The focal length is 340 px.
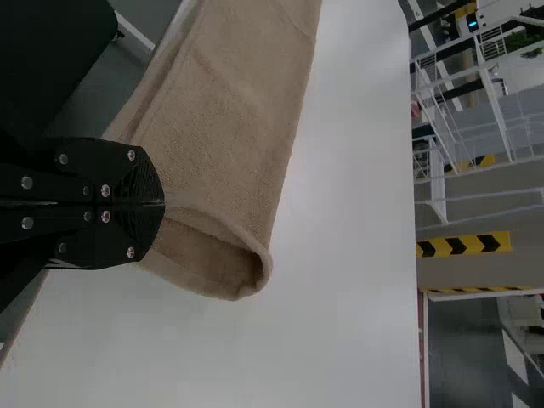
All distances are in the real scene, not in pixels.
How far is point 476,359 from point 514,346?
2901 mm

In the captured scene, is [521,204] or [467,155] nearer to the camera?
[521,204]

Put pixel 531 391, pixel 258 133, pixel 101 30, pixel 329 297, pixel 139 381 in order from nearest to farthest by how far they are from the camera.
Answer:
pixel 139 381 → pixel 258 133 → pixel 329 297 → pixel 101 30 → pixel 531 391

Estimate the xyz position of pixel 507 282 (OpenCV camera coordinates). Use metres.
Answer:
(1.716, 0.598, 2.454)

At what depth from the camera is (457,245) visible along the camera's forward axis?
7.220 feet

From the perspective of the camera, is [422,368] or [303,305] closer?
[303,305]

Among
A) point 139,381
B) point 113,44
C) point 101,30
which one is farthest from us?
point 113,44

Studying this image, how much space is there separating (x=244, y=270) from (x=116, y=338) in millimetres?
117

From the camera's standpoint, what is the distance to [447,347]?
128.43 inches

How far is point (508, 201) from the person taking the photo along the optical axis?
2.091 meters

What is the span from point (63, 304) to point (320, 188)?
1.085ft

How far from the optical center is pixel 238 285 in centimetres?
29.4

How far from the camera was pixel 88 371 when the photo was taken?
0.662 ft

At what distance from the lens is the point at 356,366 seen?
17.08 inches

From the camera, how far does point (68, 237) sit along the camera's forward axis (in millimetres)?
121

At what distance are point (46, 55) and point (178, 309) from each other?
677mm

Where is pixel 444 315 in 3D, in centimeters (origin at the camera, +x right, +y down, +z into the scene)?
(170.0, 115.4, 336.1)

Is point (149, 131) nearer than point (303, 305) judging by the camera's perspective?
Yes

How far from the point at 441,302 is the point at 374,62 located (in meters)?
3.331

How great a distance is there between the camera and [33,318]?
187 millimetres

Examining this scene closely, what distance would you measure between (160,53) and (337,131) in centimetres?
30.6

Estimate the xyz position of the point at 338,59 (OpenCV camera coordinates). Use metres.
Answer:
(0.111, -0.253, 0.589)

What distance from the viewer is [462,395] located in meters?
3.341
